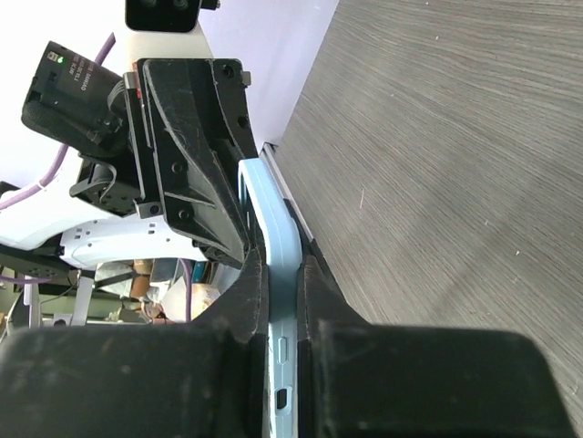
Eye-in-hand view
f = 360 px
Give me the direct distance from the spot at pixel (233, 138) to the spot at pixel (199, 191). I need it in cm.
around 3.7 cm
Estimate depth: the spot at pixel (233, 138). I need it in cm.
around 20.2 cm
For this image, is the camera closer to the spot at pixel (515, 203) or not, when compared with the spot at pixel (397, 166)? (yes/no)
yes
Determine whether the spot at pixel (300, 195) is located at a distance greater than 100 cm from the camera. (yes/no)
no
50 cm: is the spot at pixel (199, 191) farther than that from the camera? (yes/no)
no
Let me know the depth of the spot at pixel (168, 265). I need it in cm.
around 90.0 cm
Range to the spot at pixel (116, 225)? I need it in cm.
around 46.9 cm
